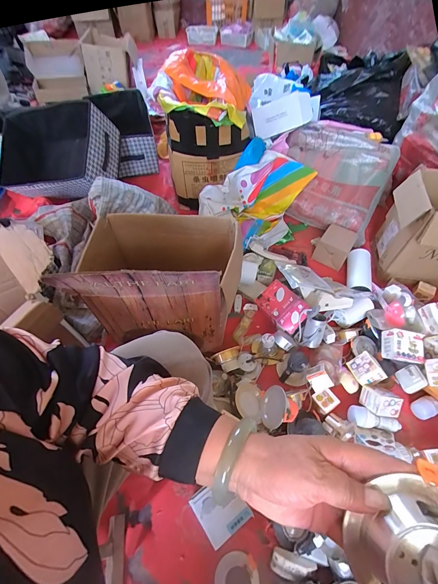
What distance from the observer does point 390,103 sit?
1.30 metres

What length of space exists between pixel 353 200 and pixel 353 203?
0.047 feet

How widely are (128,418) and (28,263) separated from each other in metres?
0.43

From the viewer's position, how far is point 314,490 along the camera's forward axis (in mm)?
209

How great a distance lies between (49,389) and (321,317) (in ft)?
2.40

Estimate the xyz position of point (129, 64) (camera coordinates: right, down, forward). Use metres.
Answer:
(-0.486, -1.234, 1.554)

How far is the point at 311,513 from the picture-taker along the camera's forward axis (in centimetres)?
23.5

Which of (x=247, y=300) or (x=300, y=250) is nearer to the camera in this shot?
(x=247, y=300)

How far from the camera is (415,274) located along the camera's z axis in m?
0.98

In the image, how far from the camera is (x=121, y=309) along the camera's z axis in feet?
2.06

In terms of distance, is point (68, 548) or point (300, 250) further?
point (300, 250)

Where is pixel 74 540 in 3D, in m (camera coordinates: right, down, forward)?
(-0.113, 0.194, 0.224)

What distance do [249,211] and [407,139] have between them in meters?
0.68

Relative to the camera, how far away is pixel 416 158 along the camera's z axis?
1157 millimetres

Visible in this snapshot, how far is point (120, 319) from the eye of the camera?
0.68 meters

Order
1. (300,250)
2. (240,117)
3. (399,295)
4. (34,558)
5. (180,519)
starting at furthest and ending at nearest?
(300,250)
(240,117)
(399,295)
(180,519)
(34,558)

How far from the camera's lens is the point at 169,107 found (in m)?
0.93

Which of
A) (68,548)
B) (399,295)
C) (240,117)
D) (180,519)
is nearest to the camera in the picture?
(68,548)

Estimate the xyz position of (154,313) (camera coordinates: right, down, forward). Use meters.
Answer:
(-0.142, 0.047, 0.633)

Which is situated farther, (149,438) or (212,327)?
(212,327)

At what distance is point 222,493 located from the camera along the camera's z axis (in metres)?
0.24

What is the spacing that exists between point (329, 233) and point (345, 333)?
386 mm

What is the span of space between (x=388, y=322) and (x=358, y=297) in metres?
0.12
